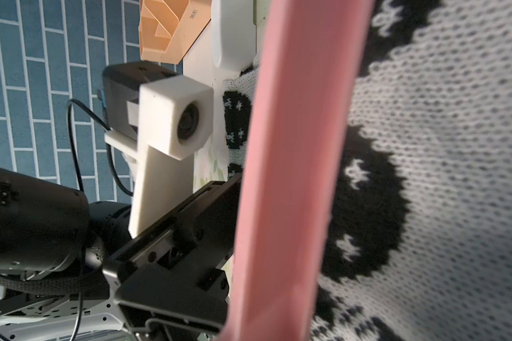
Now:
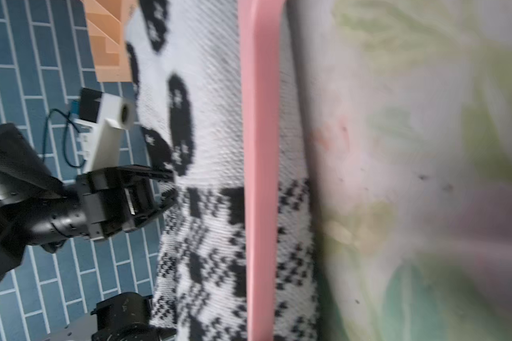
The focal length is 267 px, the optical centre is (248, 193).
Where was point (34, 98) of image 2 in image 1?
[78, 66]
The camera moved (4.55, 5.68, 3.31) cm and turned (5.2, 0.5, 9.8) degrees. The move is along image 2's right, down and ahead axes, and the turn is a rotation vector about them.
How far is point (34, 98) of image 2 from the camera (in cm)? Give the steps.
Same point in image 1: (78, 66)
Lens distortion: small, but non-square pixels can throw off triangulation
Depth ≈ 60.7 cm
